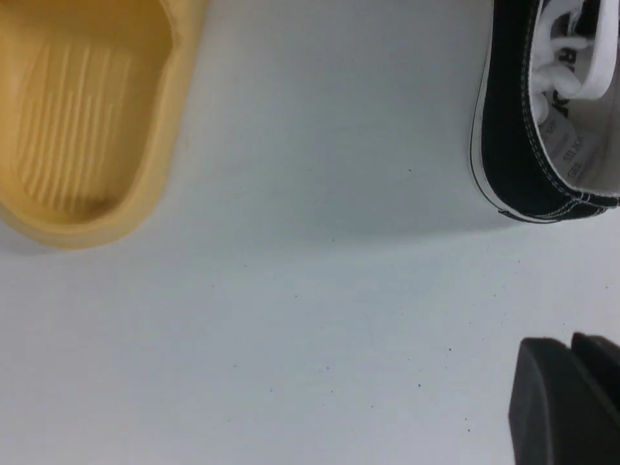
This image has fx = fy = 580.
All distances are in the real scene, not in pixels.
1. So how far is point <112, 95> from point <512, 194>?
The distance is about 189 millimetres.
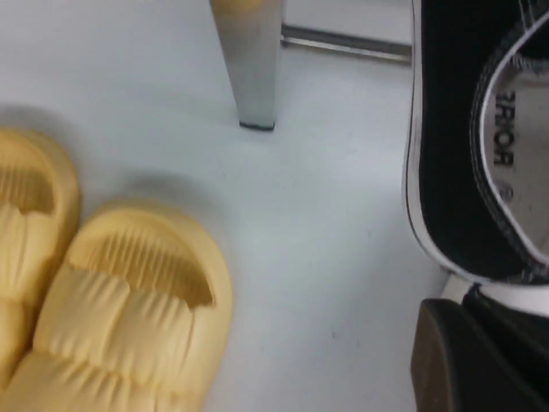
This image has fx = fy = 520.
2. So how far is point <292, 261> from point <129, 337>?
The distance is about 107 millimetres.
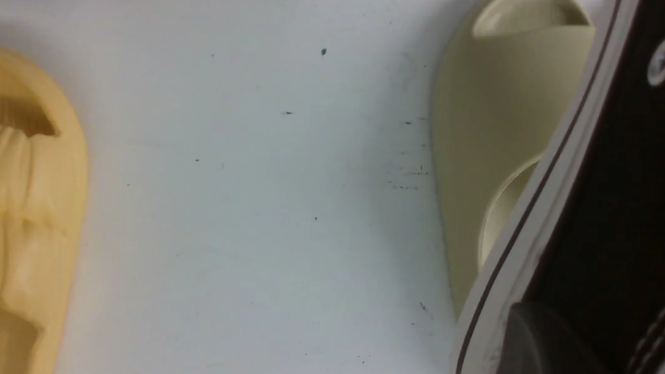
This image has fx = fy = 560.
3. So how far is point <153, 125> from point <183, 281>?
The distance is about 100 millimetres.
